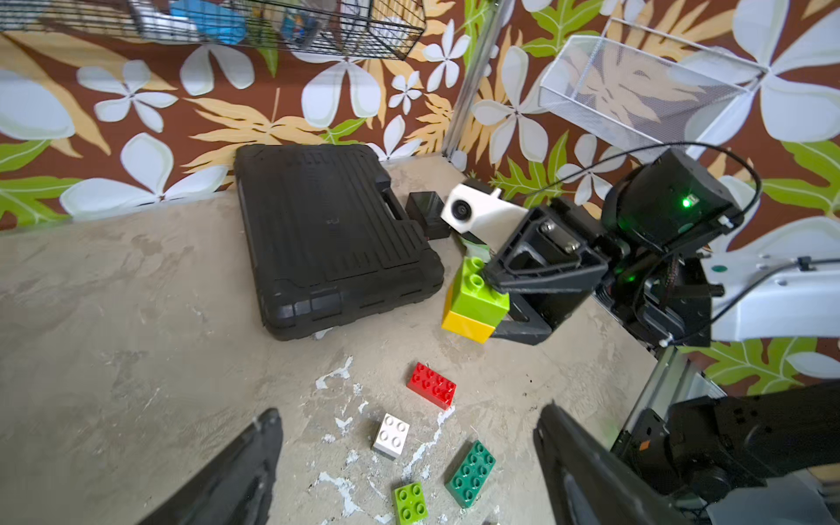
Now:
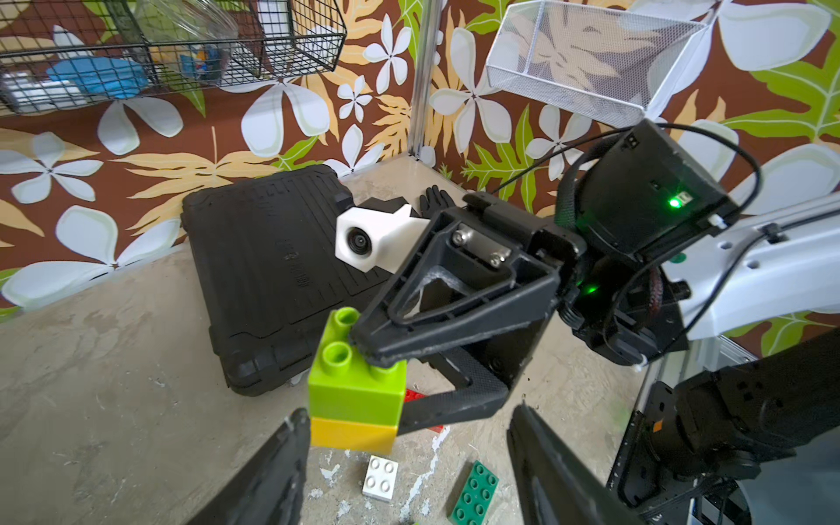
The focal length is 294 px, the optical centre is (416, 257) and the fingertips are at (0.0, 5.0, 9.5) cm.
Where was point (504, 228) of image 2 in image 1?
[577, 227]
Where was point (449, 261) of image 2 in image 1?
[535, 242]
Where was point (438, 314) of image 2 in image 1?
[532, 272]
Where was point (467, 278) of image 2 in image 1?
[546, 255]
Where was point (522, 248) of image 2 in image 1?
[587, 243]
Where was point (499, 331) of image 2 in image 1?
[562, 290]
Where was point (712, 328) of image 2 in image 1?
[735, 329]
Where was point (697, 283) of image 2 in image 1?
[731, 286]
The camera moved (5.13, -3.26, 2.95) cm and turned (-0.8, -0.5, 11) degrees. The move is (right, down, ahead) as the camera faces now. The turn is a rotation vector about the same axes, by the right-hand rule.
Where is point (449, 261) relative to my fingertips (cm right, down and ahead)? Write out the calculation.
In image 1: (535, 242)
Lens distortion: small
Corrected for the turn = (535, 242) rotated by (0.8, 0.5, -11) degrees = (533, 215)
Disparity in x = 533 - 449 = 84 px
Pixels from centre = 533 - 416 = 117 px
Depth = (focal length * move right - pixels from centre * move ahead) / disparity = (294 * 5.13 - 117 * 2.95) / 84 = (1508.22 - 345.15) / 84 = 1163.07 / 84 = 13.8 cm
Right of the camera = (x - centre x) * depth / focal length = (449 - 416) * 13.8 / 294 = 1.5 cm
Down from the camera = (y - centre y) * depth / focal length = (261 - 257) * 13.8 / 294 = 0.2 cm
Offset = (right, down, depth) - fingertips = (1.5, 0.2, 13.8) - (0.0, 5.0, 9.5) = (1.5, -4.8, 4.3) cm
Between the fingers? no
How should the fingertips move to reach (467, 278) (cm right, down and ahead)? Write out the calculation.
In image 1: (546, 255)
Lens distortion: small
Corrected for the turn = (546, 255) rotated by (0.8, 0.5, -11) degrees = (546, 226)
Disparity in x = 546 - 467 = 79 px
Pixels from centre = 546 - 416 = 130 px
Depth = (focal length * move right - pixels from centre * move ahead) / disparity = (294 * 5.13 - 130 * 2.95) / 79 = (1508.22 - 383.5) / 79 = 1124.72 / 79 = 14.2 cm
Right of the camera = (x - centre x) * depth / focal length = (467 - 416) * 14.2 / 294 = 2.5 cm
Down from the camera = (y - centre y) * depth / focal length = (278 - 257) * 14.2 / 294 = 1.0 cm
Offset = (right, down, depth) - fingertips = (2.5, 1.0, 14.2) - (0.0, 5.0, 9.5) = (2.5, -4.0, 4.7) cm
Between the fingers? no
